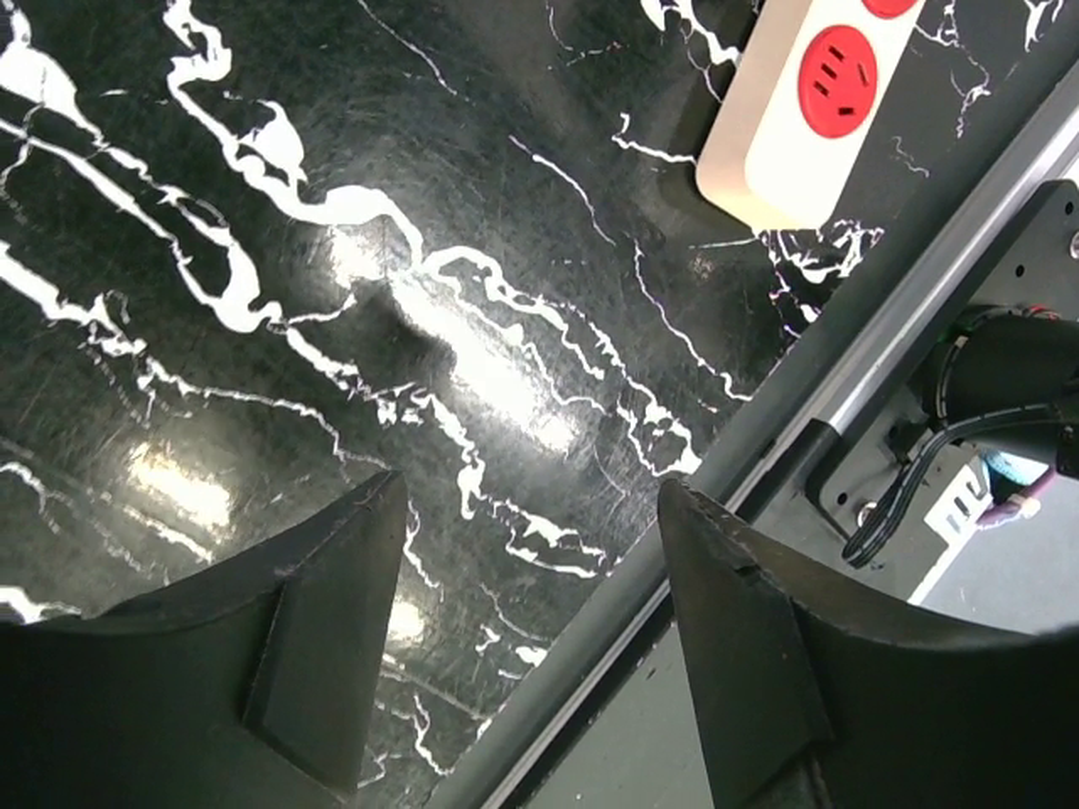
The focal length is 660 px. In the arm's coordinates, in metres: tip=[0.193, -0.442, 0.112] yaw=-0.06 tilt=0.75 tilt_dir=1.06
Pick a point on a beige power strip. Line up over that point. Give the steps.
Beige power strip: at (818, 66)
Where the gripper would land: (435, 413)
Error right in the image ≈ 0.126 m
Error up in the image ≈ 0.120 m
Image right, in the arm's axes = (cos(yaw), sin(yaw)) = (cos(-0.06), sin(-0.06)) = (0.998, -0.060)
Image up, in the arm's axes = (-sin(yaw), cos(yaw)) = (0.060, 0.998)
Move = error right · image right + error up · image up = 0.126 · (0.998, -0.060) + 0.120 · (0.060, 0.998) = (0.133, 0.112) m
New position = tip + move = (0.193, -0.442) + (0.133, 0.112) = (0.326, -0.330) m
Length of the move = √(0.133² + 0.112²) = 0.174 m
Already lined up (within 0.02 m)? 0.174 ≥ 0.02, so no
